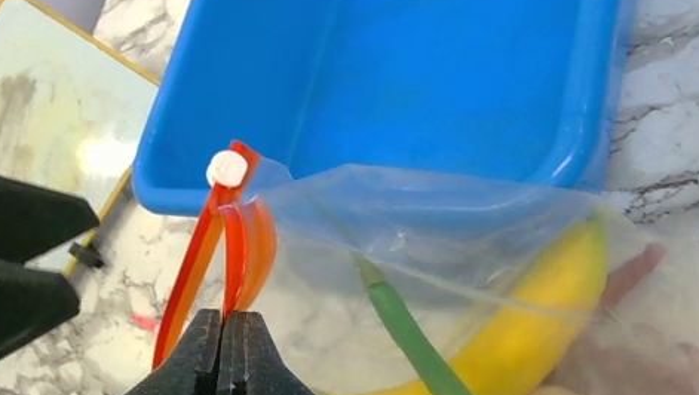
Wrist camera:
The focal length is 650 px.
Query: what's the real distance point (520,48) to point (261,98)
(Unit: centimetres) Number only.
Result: 19.6
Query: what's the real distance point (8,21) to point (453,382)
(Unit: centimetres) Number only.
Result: 57.8
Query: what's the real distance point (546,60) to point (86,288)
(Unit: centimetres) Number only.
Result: 48.3
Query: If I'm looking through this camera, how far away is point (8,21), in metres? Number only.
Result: 0.620
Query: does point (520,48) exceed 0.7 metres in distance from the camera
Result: No
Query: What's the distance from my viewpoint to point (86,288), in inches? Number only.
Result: 25.2
